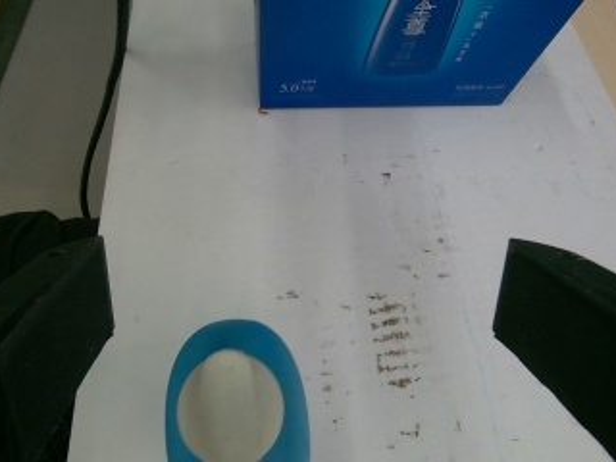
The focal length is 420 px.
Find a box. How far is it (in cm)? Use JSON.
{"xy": [349, 52], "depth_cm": 35.5}
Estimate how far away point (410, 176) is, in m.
0.384
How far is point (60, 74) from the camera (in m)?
1.303
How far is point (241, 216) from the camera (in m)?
0.365
